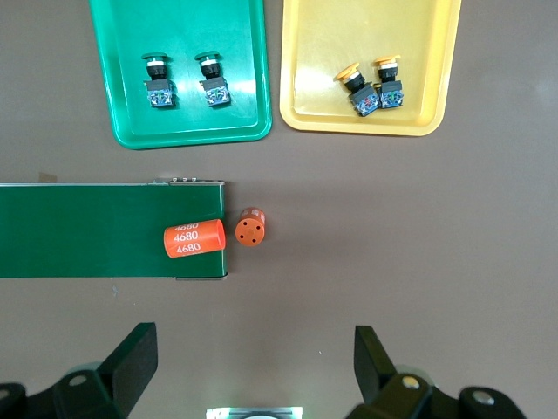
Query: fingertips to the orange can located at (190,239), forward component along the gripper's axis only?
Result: Roughly 341 mm ahead of the tips.
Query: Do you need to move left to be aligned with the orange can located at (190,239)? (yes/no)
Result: yes
